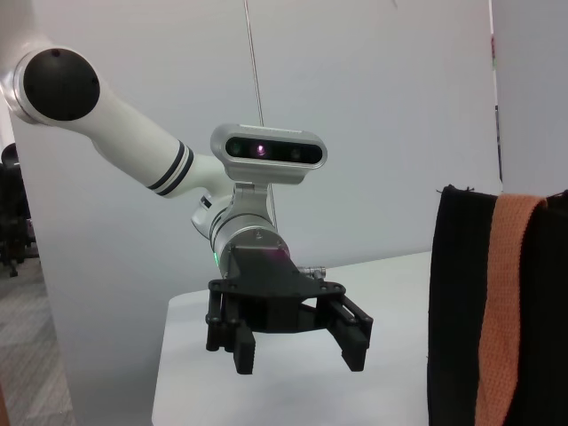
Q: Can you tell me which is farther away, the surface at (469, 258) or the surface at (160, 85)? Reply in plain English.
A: My answer is the surface at (160, 85).
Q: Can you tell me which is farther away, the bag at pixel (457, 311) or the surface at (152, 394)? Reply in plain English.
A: My answer is the surface at (152, 394).
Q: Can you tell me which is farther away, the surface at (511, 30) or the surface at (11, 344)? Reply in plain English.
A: My answer is the surface at (11, 344).
